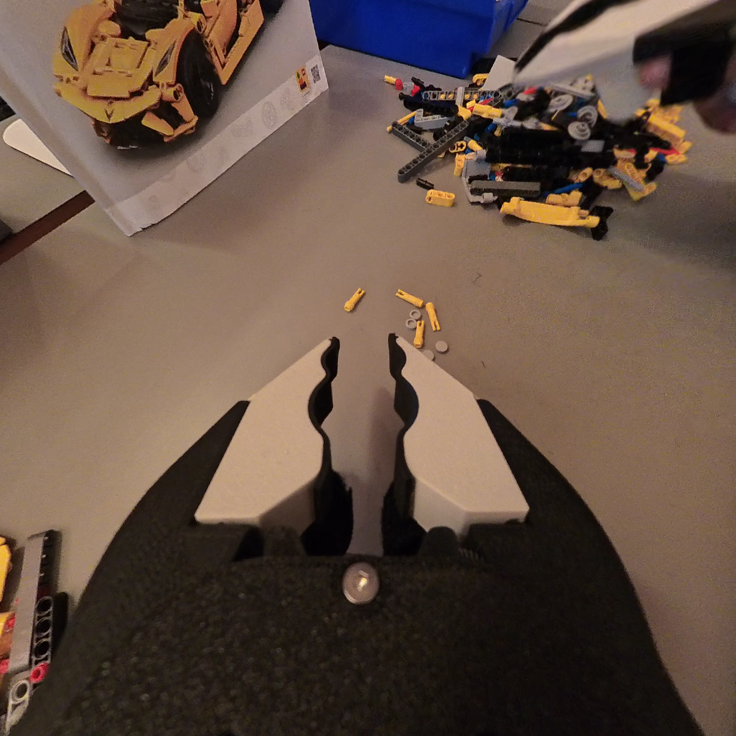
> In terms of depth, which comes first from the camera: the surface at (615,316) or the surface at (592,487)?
the surface at (592,487)
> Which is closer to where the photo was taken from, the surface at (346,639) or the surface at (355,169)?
the surface at (346,639)
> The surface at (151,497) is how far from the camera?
approx. 6.7 centimetres
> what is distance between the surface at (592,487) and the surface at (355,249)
approx. 21.9 centimetres
